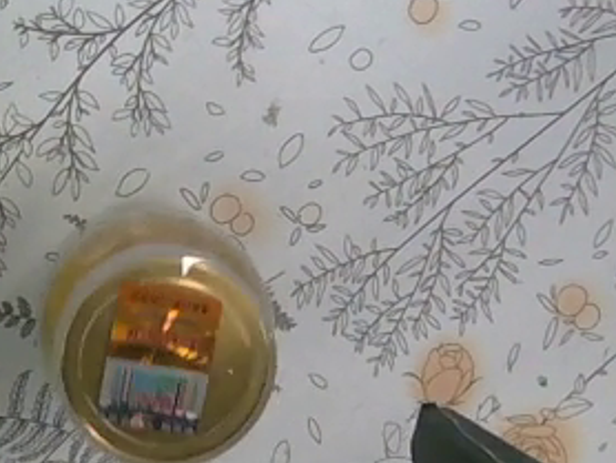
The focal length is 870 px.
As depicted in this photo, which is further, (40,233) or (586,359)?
(586,359)

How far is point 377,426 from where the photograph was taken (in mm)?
260

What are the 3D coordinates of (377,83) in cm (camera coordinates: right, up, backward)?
(1.9, 4.1, -25.2)

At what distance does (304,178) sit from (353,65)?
0.03 metres

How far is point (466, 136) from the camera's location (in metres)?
0.26

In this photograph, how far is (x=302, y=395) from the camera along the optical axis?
0.834ft

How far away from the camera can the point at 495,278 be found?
10.44 inches

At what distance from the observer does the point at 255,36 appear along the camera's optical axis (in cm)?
24.3

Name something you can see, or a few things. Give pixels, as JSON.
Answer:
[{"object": "small clear bottle", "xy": [160, 340]}]

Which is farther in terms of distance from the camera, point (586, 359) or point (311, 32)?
point (586, 359)

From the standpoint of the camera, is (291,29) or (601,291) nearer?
(291,29)

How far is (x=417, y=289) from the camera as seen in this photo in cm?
26.0

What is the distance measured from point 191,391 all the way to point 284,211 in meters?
0.10

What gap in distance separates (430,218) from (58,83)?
0.11 metres

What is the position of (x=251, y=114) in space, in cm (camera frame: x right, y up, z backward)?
(-1.6, 3.2, -24.5)

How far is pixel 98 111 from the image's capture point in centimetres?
23.5

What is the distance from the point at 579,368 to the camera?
274 millimetres

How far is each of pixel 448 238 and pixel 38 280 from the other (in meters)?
0.12
